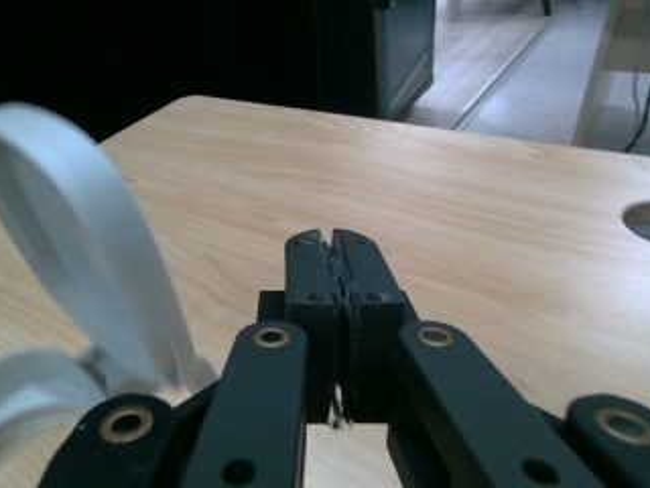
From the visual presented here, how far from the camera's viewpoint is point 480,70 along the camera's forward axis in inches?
84.54

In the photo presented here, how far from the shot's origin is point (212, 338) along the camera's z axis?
269mm

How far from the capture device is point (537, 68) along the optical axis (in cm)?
208.9

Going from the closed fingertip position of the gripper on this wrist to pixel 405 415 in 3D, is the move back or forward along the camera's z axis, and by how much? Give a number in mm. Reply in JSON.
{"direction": "back", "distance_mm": 39}

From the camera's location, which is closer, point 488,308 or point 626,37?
point 488,308

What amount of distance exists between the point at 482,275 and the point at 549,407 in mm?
91

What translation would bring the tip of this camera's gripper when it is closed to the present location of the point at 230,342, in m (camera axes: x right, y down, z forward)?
(-0.058, 0.053, 0.152)

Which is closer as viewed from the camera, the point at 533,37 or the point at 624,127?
the point at 624,127

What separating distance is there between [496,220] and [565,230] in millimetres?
43

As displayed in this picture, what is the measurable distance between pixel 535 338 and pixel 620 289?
6.4cm

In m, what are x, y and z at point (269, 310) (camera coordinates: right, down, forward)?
(-0.012, 0.014, 0.092)

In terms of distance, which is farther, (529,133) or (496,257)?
(529,133)

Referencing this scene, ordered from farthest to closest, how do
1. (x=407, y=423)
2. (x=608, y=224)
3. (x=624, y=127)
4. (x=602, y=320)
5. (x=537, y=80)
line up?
(x=537, y=80)
(x=624, y=127)
(x=608, y=224)
(x=602, y=320)
(x=407, y=423)

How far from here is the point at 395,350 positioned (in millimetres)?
75

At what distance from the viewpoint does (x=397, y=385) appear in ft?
0.253

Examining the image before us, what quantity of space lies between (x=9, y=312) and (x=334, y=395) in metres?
0.325

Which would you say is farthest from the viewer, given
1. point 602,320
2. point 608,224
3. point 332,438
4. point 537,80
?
point 537,80

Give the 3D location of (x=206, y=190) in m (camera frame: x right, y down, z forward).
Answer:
(-0.111, -0.050, 0.405)

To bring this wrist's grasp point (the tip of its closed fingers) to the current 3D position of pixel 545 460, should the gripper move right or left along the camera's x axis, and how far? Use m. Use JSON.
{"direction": "right", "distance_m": 0.024}

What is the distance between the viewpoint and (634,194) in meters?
0.331

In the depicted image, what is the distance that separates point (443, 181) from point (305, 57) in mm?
1179

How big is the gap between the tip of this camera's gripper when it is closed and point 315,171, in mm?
303

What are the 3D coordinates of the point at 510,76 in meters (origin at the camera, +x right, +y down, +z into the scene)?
(0.833, -0.756, 2.048)

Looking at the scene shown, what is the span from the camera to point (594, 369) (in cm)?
23.0

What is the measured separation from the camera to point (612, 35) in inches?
47.04

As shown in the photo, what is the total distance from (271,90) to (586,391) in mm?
1384

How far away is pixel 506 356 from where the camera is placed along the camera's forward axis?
9.43 inches
